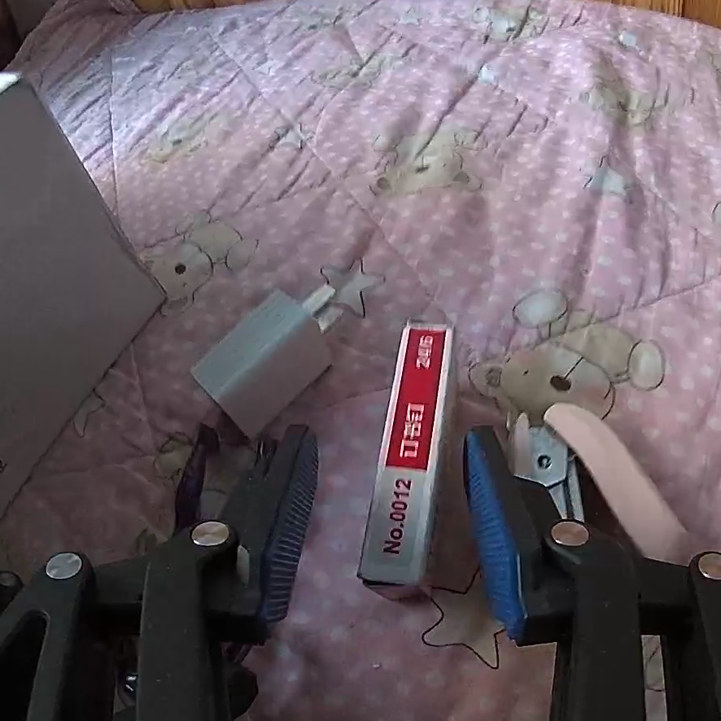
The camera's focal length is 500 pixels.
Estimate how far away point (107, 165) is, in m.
0.31
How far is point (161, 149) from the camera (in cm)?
30.4
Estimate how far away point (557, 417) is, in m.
0.14
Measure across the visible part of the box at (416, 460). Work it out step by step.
Real size: about 1.5 cm
Endpoints: (379, 454), (441, 465)
Apparent size = sqrt((441 - 379)^2 + (465 - 454)^2) = 63 px
